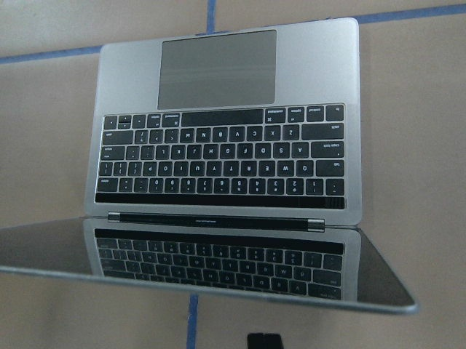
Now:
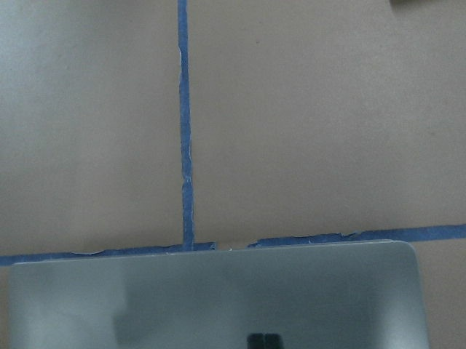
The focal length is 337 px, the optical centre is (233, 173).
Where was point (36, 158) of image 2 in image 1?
out of view
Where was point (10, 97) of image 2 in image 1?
out of view
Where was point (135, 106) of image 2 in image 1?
out of view
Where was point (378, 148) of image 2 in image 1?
out of view
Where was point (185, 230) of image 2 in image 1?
[208, 24]
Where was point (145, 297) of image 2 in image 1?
[178, 65]
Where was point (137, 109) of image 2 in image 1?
out of view
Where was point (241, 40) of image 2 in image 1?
out of view
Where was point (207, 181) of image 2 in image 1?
out of view
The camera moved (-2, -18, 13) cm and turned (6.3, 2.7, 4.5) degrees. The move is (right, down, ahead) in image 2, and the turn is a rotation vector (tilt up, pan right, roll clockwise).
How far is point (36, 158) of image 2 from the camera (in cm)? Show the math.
In image 1: out of view, so can't triangulate
Depth by eye: about 34.7 cm
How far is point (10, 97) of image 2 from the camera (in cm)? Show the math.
In image 1: out of view, so can't triangulate
Depth by eye: about 37.7 cm
